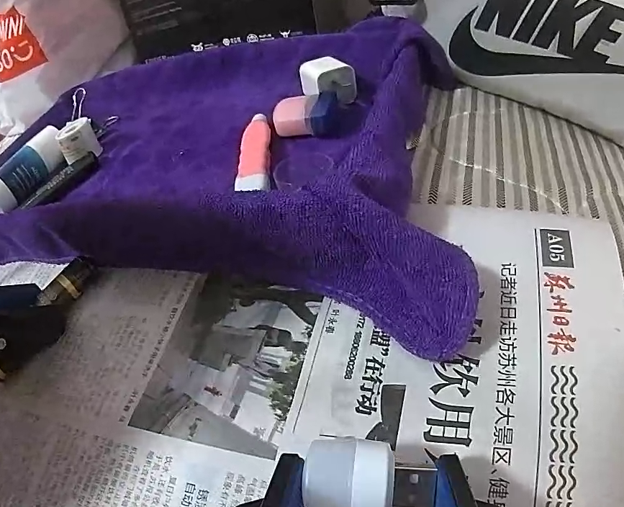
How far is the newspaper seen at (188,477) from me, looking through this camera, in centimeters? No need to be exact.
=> 13 centimeters
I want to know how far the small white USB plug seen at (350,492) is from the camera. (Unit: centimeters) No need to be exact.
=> 9 centimeters
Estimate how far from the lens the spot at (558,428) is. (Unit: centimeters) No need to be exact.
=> 11 centimeters
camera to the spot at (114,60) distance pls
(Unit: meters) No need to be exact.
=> 0.44 meters
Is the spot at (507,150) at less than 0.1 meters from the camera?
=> no
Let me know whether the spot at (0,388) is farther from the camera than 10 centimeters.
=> yes
